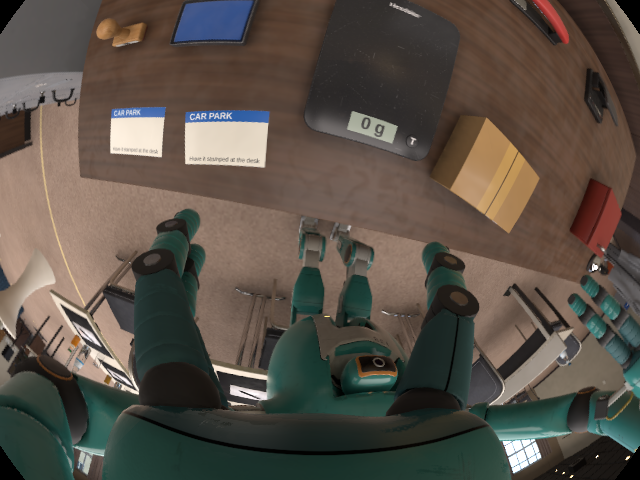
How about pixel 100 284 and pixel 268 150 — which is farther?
pixel 100 284

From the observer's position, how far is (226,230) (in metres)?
1.327

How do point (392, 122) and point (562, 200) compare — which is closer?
point (392, 122)

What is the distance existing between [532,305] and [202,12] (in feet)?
8.644

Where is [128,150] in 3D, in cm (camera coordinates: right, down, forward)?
(-30.3, -14.1, 25.3)

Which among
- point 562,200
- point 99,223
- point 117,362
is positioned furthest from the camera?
point 99,223

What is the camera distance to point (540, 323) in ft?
4.138

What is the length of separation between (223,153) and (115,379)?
7.467 ft

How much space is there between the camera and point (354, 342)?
1.499ft

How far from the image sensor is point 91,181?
106.4cm

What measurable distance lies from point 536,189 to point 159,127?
2.204 ft

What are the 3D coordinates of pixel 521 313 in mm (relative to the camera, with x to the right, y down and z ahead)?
(2584, 942, 2025)

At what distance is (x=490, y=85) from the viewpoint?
0.732 ft

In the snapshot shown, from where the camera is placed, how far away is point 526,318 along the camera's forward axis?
6.945 ft

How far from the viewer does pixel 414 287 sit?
63.72 inches

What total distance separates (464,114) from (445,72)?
7.2 cm

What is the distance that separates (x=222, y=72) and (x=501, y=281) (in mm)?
2435

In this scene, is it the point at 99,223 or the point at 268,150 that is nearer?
the point at 268,150

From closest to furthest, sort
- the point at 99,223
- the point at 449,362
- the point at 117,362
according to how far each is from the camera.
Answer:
the point at 449,362
the point at 117,362
the point at 99,223

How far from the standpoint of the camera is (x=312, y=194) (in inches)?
12.23

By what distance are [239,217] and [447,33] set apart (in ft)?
4.229

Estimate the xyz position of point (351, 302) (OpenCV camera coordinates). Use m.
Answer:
(0.112, 0.223, 0.793)

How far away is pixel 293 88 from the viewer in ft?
0.784
